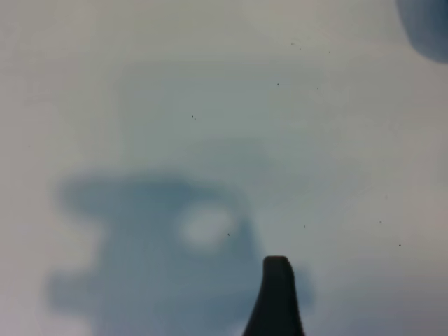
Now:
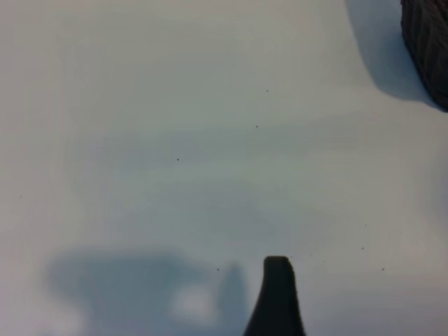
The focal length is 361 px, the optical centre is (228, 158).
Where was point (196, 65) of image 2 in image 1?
[211, 24]
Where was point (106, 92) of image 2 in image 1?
[114, 49]
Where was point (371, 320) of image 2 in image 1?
[374, 307]
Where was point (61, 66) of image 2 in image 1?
[66, 17]
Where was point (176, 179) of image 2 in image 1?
[184, 150]
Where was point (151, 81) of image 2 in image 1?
[162, 40]
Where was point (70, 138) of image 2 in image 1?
[75, 98]
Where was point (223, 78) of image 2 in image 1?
[240, 41]
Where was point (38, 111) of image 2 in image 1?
[42, 67]
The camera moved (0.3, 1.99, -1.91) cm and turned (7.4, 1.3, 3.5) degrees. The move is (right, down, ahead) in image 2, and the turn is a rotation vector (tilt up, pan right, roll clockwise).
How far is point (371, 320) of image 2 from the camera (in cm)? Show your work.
Same point in image 1: (374, 307)
Lens distortion: small
Corrected for the turn = (374, 307) rotated by (-7.4, -1.3, -3.5) degrees = (384, 353)
Parallax in y = 353 - 320 = 33 px
Pixels from centre = 353 - 158 = 195 px
Depth = (focal length · move down - pixels from centre · move ahead) / parallax = (361 · 1.99 - 195 · (-1.91)) / 33 = (718.39 - (-372.45)) / 33 = 1090.84 / 33 = 33.1 cm
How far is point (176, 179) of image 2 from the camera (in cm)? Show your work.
Same point in image 1: (184, 150)
Lens distortion: small
Corrected for the turn = (184, 150) rotated by (-7.4, -1.3, -3.5) degrees = (176, 200)
Parallax in y = 200 - 179 = 21 px
Pixels from centre = 200 - 158 = 42 px
Depth = (focal length · move down - pixels from centre · move ahead) / parallax = (361 · 1.99 - 42 · (-1.91)) / 21 = (718.39 - (-80.22)) / 21 = 798.61 / 21 = 38.0 cm
